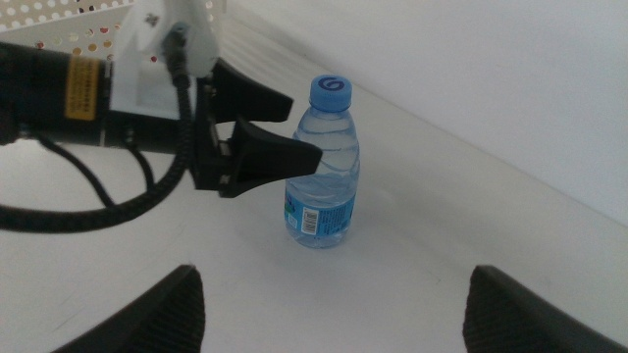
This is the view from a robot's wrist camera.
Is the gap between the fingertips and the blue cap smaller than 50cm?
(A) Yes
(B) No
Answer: A
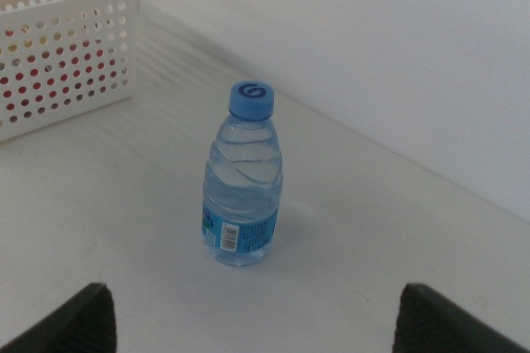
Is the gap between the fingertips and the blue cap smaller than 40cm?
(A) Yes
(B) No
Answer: A
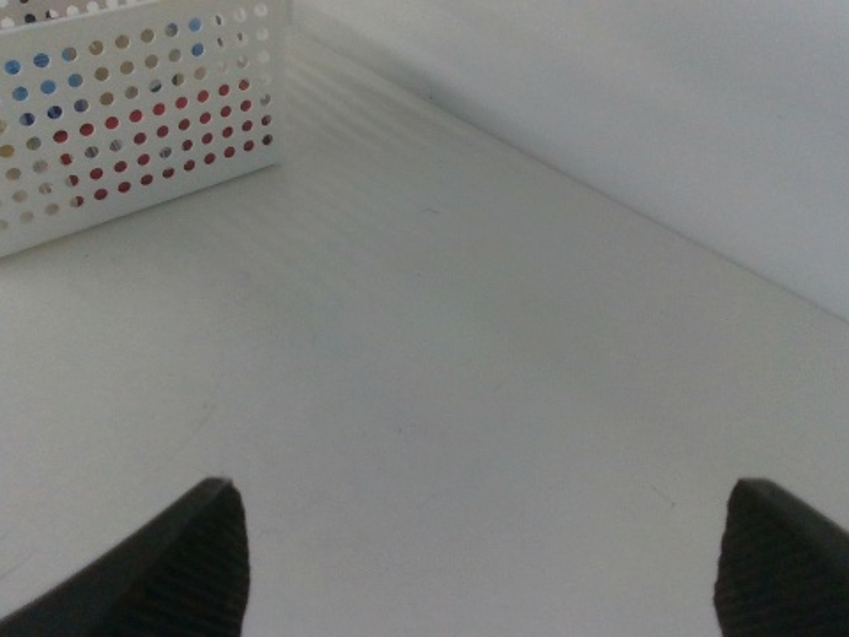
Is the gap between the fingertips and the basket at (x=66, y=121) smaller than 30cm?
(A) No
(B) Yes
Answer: A
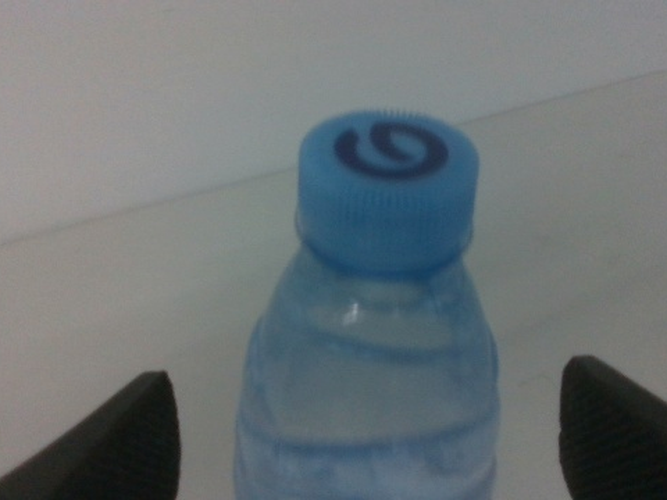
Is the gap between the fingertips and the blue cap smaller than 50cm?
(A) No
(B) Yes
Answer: B
